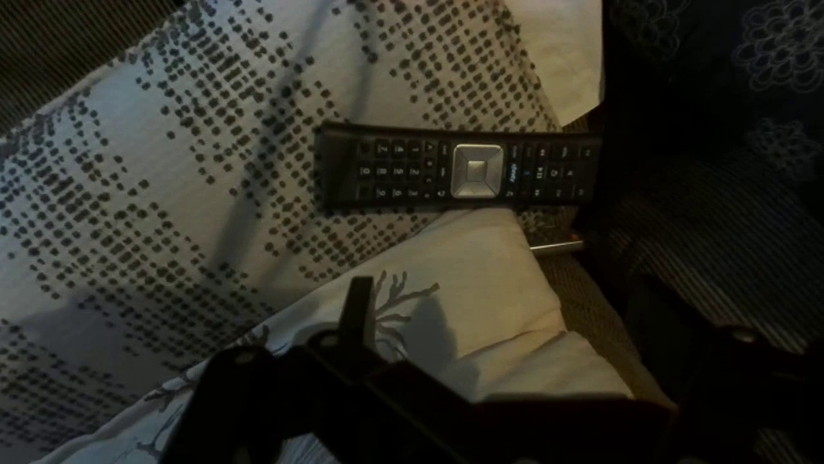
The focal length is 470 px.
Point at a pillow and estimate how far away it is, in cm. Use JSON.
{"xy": [212, 129], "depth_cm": 27.5}
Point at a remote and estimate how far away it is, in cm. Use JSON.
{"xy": [476, 170], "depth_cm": 29.3}
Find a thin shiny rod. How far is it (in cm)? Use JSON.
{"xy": [557, 247], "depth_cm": 48.3}
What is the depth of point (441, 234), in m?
0.321
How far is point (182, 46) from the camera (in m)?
0.278
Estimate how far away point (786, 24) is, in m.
0.310
